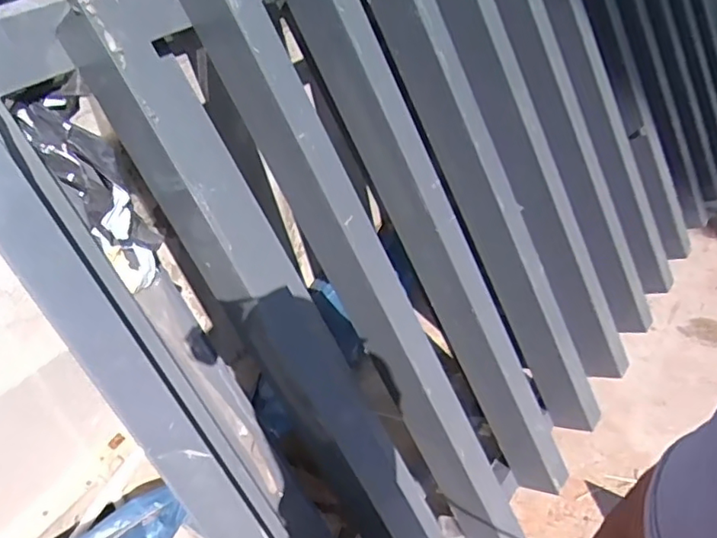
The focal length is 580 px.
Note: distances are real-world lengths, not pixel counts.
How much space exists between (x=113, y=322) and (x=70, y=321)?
53 mm

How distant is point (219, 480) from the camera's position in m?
0.759

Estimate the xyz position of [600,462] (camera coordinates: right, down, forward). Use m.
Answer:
(0.616, 0.492, 1.499)

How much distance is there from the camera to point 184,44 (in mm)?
1282

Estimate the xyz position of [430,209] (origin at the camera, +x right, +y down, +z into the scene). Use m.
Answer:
(0.140, -0.117, 1.136)

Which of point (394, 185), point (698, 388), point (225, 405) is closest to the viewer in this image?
point (225, 405)

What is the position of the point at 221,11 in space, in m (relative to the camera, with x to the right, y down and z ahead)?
(-0.199, -0.372, 0.833)

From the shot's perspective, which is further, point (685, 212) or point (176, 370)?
point (685, 212)

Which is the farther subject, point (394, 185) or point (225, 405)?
point (394, 185)

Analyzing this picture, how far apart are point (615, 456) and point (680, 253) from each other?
2.965ft

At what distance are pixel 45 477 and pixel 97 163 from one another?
0.939 meters

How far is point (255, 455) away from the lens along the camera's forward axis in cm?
94.0

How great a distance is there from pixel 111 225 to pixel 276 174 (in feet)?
0.975

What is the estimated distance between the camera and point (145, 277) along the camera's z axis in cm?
84.7

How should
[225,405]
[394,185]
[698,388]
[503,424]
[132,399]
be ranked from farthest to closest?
[698,388] > [503,424] > [394,185] > [225,405] > [132,399]

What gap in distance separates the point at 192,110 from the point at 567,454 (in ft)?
4.113

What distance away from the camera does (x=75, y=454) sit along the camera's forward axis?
1423 mm

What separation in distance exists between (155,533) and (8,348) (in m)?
0.508

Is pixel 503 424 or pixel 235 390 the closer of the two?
pixel 235 390

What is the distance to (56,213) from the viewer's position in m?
0.720

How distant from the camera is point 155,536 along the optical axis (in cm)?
124.9

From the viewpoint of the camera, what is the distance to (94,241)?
78.7 centimetres

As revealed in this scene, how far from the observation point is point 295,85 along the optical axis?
86.2 cm
